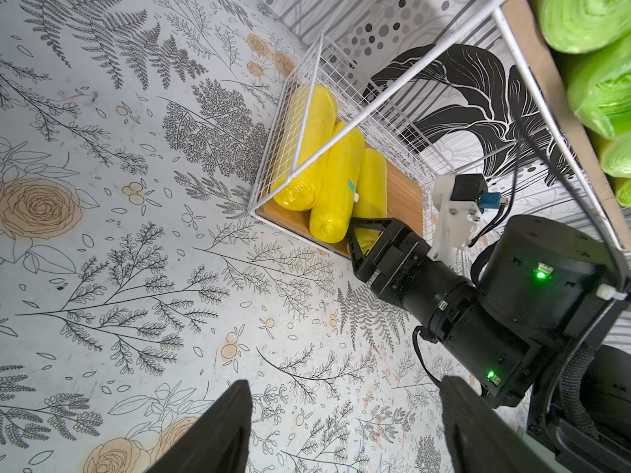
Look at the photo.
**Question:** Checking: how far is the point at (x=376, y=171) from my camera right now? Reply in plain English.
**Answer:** It's about 13.6 inches away.

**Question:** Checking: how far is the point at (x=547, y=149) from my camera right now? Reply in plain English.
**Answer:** It's about 20.5 inches away.

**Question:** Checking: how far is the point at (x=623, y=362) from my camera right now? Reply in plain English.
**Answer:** It's about 6.3 inches away.

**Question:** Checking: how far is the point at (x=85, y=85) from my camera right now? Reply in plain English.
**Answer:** It's about 8.9 inches away.

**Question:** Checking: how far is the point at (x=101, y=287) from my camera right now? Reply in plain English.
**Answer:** It's about 7.8 inches away.

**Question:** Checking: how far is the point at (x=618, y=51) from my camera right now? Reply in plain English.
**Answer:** It's about 3.8 inches away.

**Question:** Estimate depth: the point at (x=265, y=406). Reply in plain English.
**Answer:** Estimated at 9.4 inches.

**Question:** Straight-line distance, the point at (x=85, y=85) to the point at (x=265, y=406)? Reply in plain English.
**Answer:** 11.1 inches

